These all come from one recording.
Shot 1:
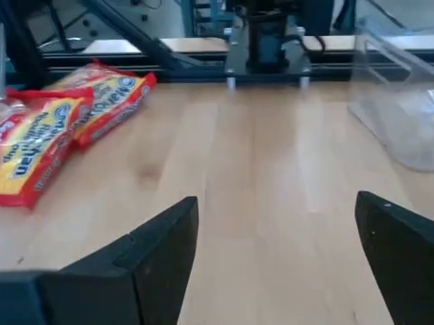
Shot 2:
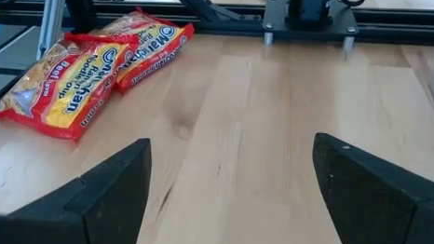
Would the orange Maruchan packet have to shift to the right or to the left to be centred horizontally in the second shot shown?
right
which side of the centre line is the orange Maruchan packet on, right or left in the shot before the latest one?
left
